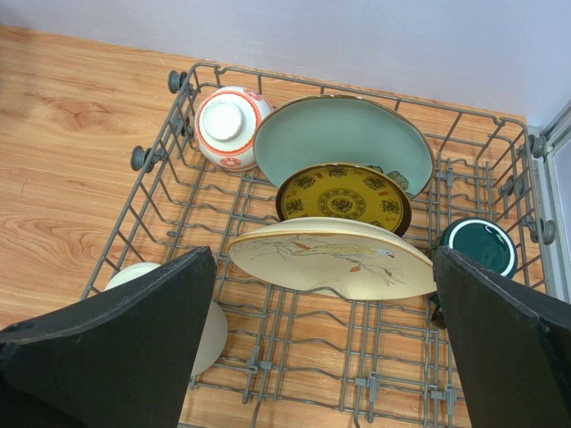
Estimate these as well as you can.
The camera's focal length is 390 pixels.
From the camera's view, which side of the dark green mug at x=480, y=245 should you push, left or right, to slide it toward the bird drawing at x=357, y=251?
right

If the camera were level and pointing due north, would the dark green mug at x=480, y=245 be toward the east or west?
east

